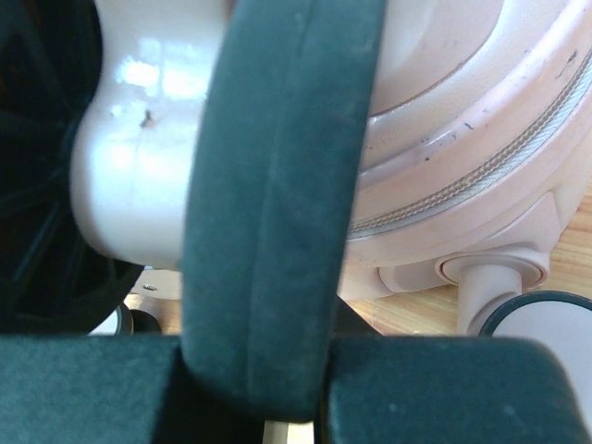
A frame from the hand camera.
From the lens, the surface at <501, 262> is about 5.9 in away.
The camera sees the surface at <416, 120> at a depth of 3.6 in.
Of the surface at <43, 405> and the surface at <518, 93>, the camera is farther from the surface at <518, 93>.
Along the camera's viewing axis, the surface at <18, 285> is 2.9 in out.
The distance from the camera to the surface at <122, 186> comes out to 3.1 in.
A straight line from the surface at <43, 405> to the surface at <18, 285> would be 2.0 in long.
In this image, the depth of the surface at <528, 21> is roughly 3.2 in.
